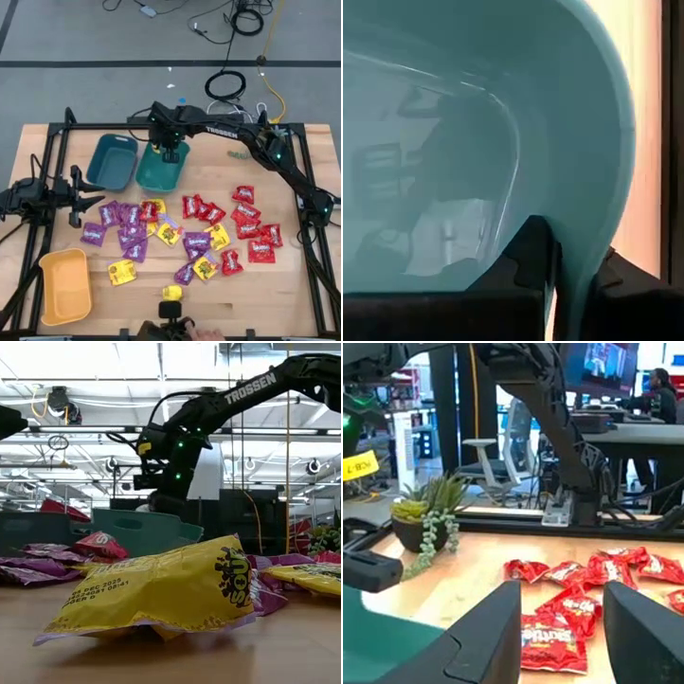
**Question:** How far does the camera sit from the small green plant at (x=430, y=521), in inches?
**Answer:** 25.5

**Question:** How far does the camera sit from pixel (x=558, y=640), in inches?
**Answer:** 15.5

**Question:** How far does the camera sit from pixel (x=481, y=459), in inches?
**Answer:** 124.2

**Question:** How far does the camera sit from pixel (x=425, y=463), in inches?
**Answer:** 191.0

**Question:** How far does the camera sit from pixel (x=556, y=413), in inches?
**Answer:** 23.4

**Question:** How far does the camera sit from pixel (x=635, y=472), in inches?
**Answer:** 48.0

